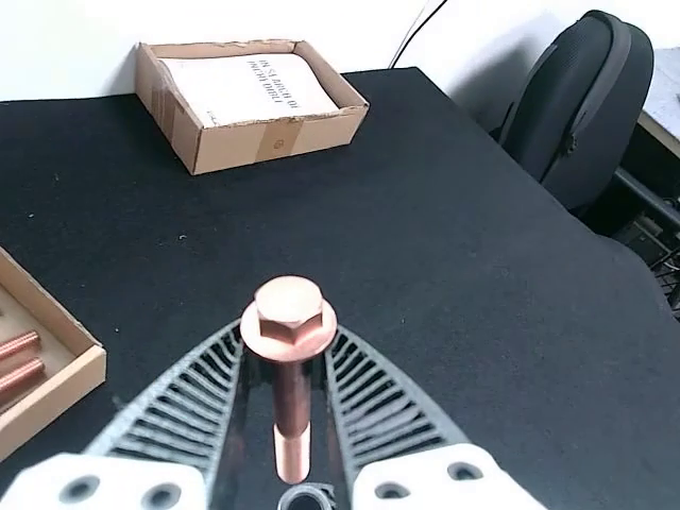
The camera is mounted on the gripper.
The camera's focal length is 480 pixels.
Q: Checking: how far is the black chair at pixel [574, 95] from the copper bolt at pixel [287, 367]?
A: 95.8 centimetres
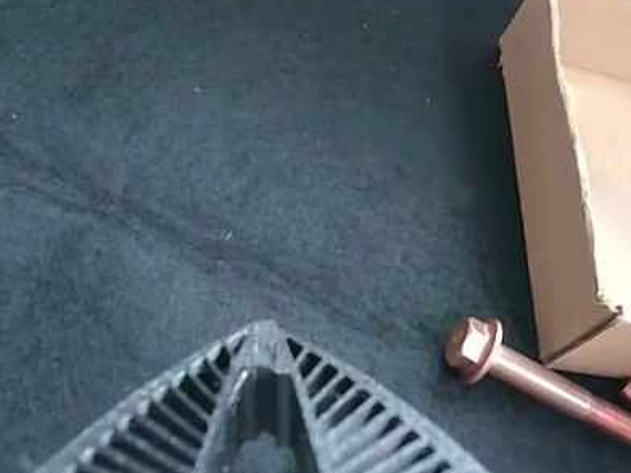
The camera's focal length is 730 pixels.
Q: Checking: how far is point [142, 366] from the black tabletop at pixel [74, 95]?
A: 9.0 centimetres
